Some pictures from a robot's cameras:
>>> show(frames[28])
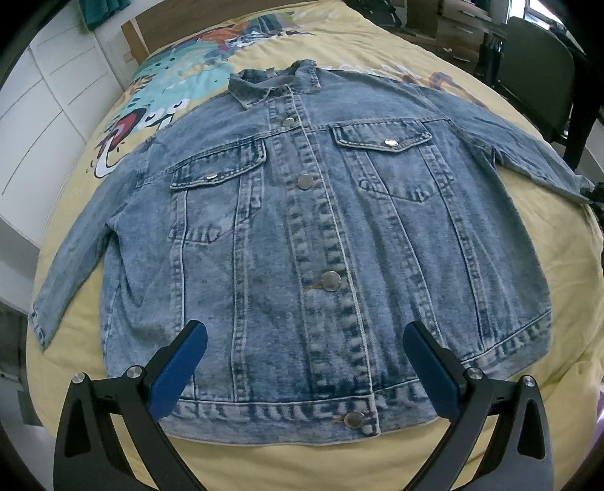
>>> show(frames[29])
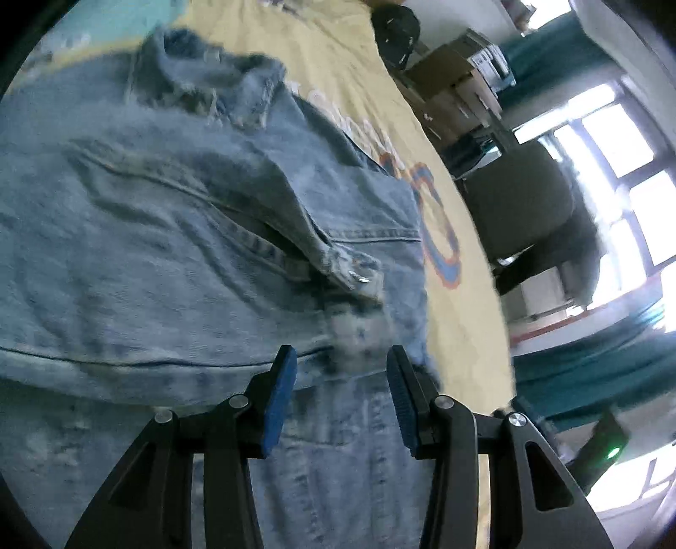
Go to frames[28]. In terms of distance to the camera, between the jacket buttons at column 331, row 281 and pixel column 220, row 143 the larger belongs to pixel column 220, row 143.
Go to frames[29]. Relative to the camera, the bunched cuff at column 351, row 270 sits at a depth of 0.193 meters.
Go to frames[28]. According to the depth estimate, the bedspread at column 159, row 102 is 0.454 meters from the camera.
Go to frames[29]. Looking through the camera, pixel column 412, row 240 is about 0.276 meters away.
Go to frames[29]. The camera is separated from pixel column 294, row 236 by 0.175 meters.
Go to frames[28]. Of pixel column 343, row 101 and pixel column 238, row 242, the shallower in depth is pixel column 238, row 242.
